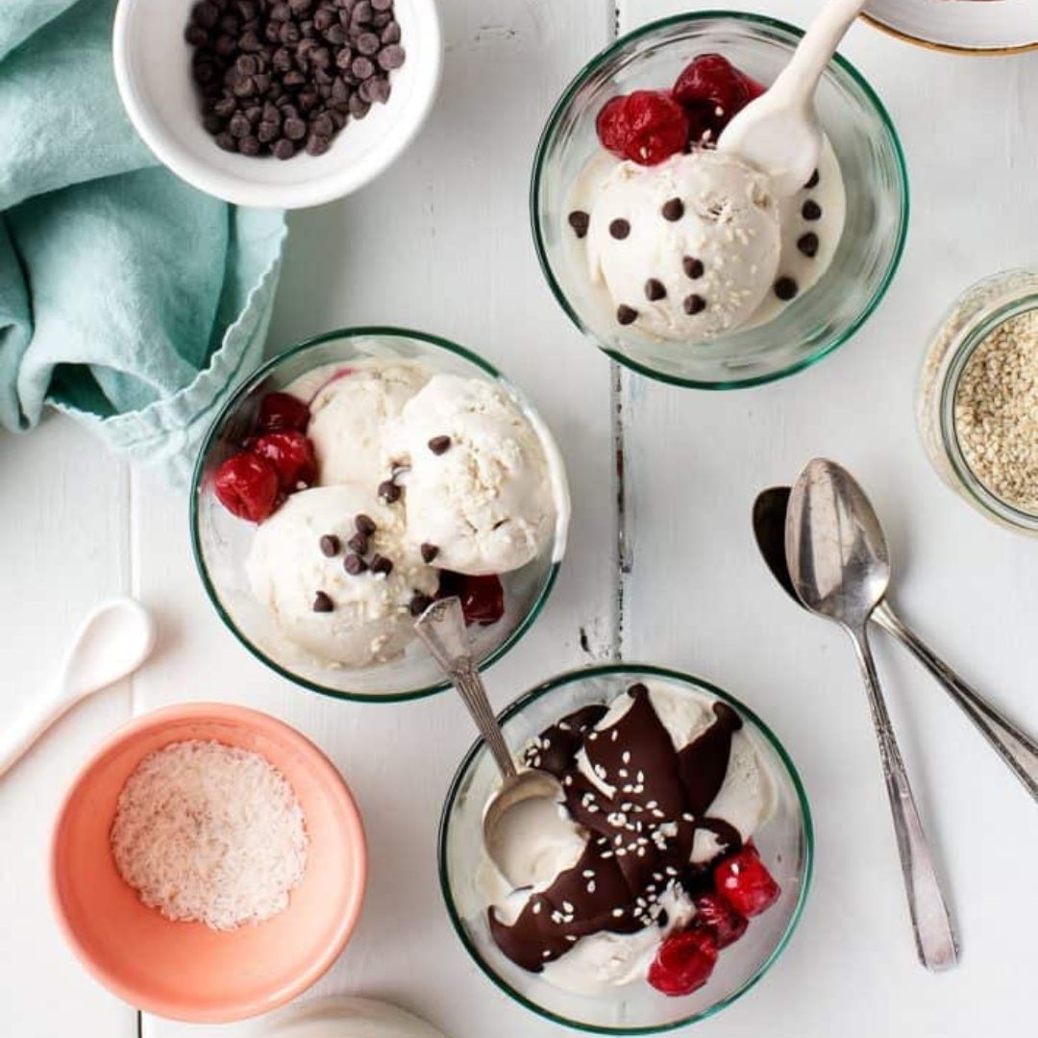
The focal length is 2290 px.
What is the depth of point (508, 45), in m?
0.710
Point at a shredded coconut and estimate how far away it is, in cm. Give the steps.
Position in the image: (210, 834)
Opposite edges: (127, 782), (293, 886)
Apparent size = √((293 - 127)² + (886 - 782)²) = 196 px
Real size ≈ 6.0 cm
Depth = focal length · real size / apparent size = 2290 · 6.0 / 196 = 70.1 cm
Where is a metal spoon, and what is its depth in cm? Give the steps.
Position in the image: (852, 599)
Opposite edges: (815, 462), (944, 969)
Apparent size = √((944 - 815)² + (969 - 462)²) = 523 px
Real size ≈ 16.2 cm
Depth = focal length · real size / apparent size = 2290 · 16.2 / 523 = 70.9 cm
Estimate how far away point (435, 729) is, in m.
0.717
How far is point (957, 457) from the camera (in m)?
0.680
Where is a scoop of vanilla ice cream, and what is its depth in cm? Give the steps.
Position in the image: (474, 477)
Opposite edges: (438, 375), (506, 570)
Apparent size = √((506 - 438)² + (570 - 375)²) = 207 px
Real size ≈ 6.0 cm
Depth = focal length · real size / apparent size = 2290 · 6.0 / 207 = 66.4 cm
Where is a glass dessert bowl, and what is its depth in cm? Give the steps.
Position in the image: (375, 510)
Opposite edges: (204, 582), (553, 439)
Apparent size = √((553 - 204)² + (582 - 439)²) = 377 px
Real size ≈ 11.1 cm
Depth = focal length · real size / apparent size = 2290 · 11.1 / 377 = 67.4 cm
